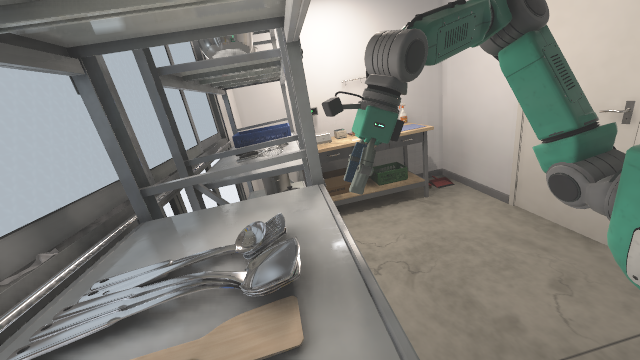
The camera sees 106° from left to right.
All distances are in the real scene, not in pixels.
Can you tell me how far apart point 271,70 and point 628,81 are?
2275 mm

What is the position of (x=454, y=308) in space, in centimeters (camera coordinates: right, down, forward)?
(88.2, 84.2, 160.1)

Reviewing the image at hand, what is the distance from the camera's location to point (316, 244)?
443 millimetres

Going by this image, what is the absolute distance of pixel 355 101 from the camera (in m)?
3.200

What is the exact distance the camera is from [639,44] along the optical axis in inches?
58.69

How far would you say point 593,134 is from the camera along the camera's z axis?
1.499ft

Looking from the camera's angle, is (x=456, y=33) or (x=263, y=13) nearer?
(x=456, y=33)

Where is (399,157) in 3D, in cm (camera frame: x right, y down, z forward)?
(115.2, -32.6, 354.0)

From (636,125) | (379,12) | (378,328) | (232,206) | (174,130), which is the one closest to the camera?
(378,328)

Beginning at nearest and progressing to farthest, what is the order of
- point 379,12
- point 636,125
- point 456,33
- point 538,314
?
point 456,33, point 538,314, point 636,125, point 379,12

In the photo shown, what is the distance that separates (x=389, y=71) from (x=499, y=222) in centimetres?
265.7

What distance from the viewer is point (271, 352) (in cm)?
25.9

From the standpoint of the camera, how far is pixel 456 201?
290.1cm

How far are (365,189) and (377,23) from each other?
202.4cm

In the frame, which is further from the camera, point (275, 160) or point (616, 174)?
point (275, 160)

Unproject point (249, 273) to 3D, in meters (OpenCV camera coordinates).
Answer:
(-0.108, 0.144, 0.376)

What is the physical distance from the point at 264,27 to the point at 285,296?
596 mm

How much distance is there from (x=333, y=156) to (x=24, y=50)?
2.418 m

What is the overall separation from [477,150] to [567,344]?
214.4 centimetres

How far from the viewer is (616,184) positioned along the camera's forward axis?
408mm

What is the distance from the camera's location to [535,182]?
2323 mm

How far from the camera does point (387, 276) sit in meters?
1.965

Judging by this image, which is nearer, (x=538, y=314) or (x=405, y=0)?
(x=538, y=314)
